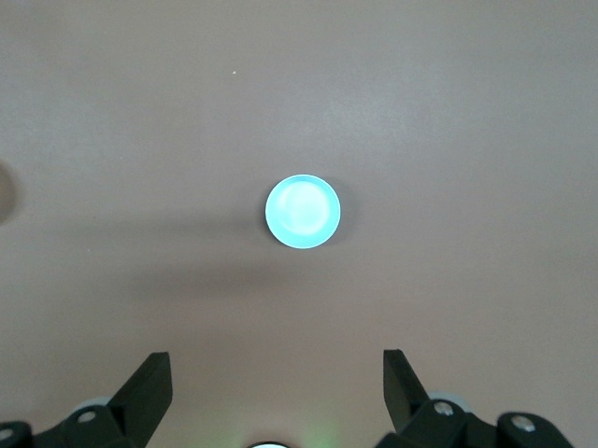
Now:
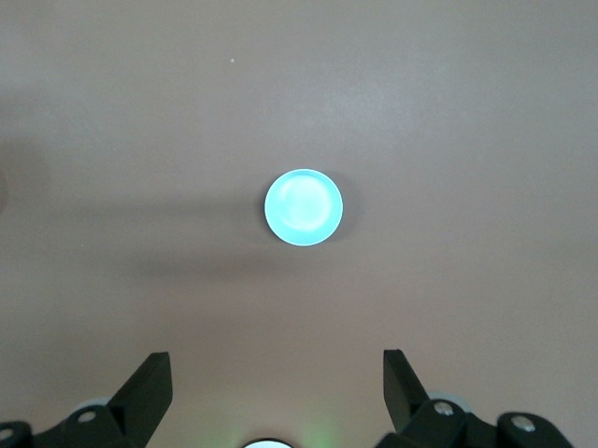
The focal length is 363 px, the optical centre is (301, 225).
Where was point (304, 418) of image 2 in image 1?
[305, 421]
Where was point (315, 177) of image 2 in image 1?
[313, 183]
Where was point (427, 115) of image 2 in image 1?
[420, 122]
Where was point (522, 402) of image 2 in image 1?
[522, 402]
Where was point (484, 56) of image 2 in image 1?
[473, 66]
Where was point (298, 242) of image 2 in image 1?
[298, 245]
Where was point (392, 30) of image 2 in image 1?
[385, 43]
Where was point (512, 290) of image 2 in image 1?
[507, 291]
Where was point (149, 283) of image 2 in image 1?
[153, 287]
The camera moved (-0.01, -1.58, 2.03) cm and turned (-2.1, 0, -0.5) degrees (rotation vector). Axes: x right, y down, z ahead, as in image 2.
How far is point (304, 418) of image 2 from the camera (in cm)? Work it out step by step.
Same point in image 1: (305, 421)
Lens distortion: small
With the camera's turn undone = (305, 421) rotated by (2.1, 0, 0.5) degrees = (303, 404)
Shift in y = 404 - 418 = -14 px
Pixels from centre = 404 - 225 = 179 px
Depth = (focal length · move down - pixels from centre · move ahead) / shift = (363 · (-1.58) - 179 · 2.03) / (-14) = (-573.54 - 363.37) / (-14) = -936.91 / (-14) = 66.9 cm
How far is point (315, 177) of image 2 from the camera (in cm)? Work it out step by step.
Same point in image 1: (313, 183)
Lens distortion: small
With the camera's turn undone = (313, 183) rotated by (2.1, 0, 0.5) degrees = (313, 170)
Shift in y = 170 - 177 = -7 px, too small to triangulate
Estimated depth ≈ 56.0 cm
